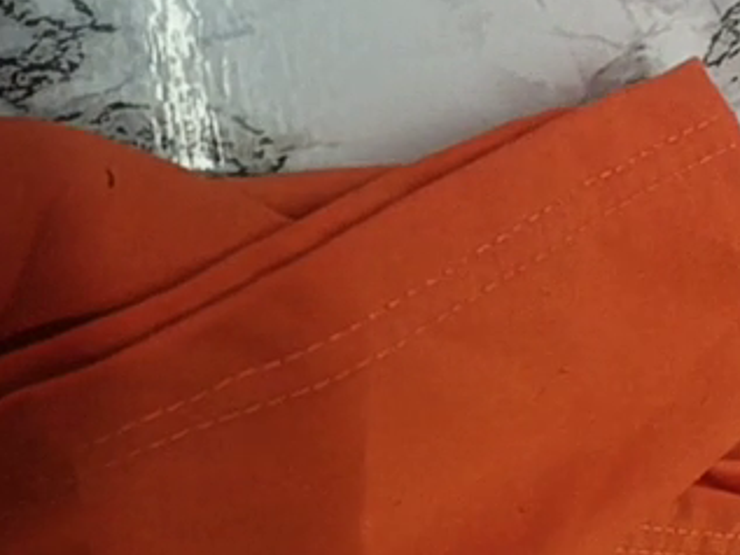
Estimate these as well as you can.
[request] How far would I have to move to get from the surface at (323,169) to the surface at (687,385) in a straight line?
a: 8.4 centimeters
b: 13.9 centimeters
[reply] a
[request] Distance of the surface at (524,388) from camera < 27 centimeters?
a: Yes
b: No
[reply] a
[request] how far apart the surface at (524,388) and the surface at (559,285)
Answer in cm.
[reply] 1.9 centimeters
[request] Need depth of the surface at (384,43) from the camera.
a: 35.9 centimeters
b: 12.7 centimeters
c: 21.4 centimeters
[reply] b
